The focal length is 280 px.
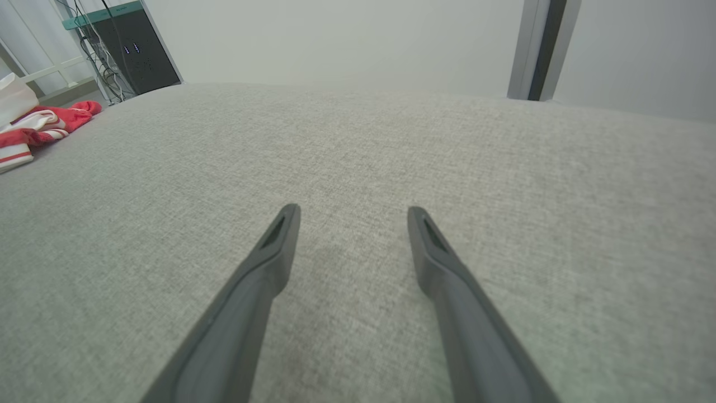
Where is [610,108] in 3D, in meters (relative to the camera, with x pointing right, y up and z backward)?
(0.390, 0.138, -0.405)

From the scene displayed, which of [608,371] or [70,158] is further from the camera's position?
[70,158]

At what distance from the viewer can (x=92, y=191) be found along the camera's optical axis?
18.1cm

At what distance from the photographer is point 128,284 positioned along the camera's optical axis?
11.2 centimetres

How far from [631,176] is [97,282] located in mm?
247

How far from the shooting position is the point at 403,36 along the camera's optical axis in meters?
0.487

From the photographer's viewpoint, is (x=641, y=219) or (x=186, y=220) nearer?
(x=641, y=219)

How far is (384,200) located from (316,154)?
0.065 meters

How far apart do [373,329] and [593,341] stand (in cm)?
6.2

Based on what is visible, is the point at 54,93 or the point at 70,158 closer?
the point at 70,158

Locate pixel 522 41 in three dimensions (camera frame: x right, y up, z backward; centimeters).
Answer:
(25.5, 24.2, -41.2)

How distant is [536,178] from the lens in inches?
5.03

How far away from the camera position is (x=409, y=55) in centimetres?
50.3

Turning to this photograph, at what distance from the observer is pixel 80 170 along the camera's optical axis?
0.212m

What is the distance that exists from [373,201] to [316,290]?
51 mm

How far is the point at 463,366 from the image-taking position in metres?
0.060

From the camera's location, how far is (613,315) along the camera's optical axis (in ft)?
0.252

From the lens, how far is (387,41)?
1.662 feet

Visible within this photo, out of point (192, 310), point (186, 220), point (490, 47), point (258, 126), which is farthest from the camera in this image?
point (490, 47)

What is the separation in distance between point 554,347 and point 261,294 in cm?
8.1

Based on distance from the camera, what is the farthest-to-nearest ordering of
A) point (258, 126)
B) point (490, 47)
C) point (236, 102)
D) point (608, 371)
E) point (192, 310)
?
point (490, 47) → point (236, 102) → point (258, 126) → point (192, 310) → point (608, 371)

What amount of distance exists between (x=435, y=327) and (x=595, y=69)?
19.80 inches

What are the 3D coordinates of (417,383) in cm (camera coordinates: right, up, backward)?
(1.6, -5.0, -7.2)
